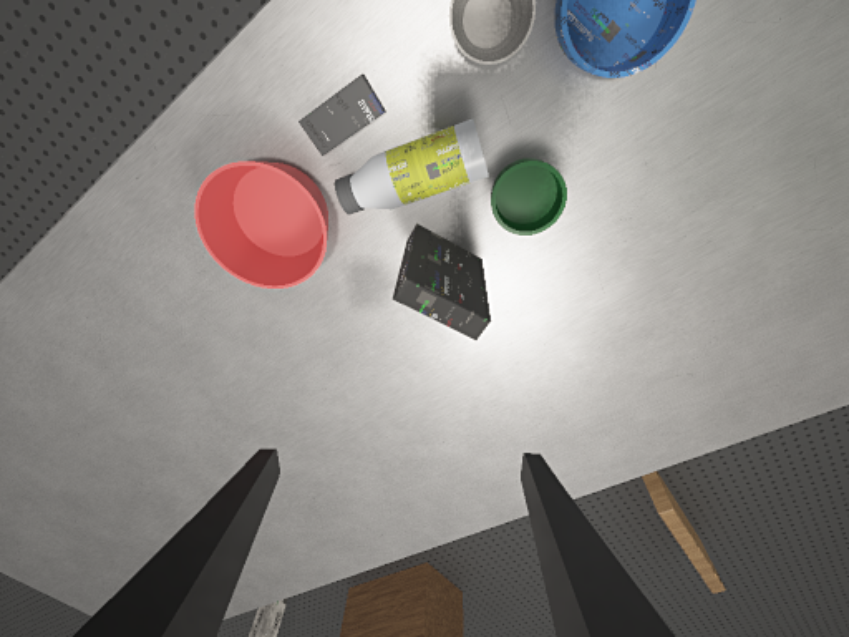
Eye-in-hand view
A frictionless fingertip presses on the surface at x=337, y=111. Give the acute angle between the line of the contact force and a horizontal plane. 90°.
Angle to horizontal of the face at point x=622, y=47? 0°.
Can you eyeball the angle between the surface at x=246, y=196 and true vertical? 90°.
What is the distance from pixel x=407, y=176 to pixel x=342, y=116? 3 in.
